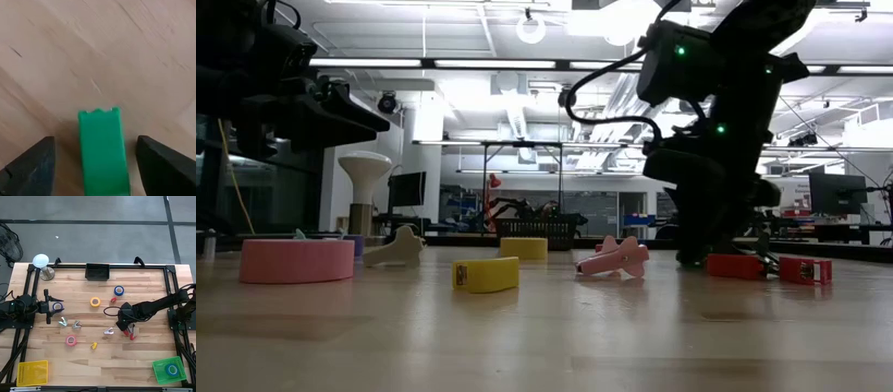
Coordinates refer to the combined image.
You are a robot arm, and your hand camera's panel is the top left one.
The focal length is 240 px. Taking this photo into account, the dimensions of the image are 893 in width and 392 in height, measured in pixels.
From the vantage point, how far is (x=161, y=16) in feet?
0.362

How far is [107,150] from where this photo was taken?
0.095m

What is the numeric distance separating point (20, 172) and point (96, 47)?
0.064 metres

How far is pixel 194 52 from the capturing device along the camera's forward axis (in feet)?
0.365

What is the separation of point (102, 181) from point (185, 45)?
68 mm

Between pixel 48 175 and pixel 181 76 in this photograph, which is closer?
pixel 48 175

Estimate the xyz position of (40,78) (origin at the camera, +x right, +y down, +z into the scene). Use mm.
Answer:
(-26, -9, 110)

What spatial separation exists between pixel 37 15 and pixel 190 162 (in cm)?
8.6

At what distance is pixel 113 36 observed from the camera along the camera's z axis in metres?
0.110

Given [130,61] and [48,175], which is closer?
[48,175]

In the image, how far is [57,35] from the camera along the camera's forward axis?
0.359 ft

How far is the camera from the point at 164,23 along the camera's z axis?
0.363ft

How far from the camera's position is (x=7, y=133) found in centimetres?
11.0

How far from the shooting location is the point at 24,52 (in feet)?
0.359

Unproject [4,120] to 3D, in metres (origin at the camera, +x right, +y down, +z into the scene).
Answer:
(-0.044, 0.011, 0.110)
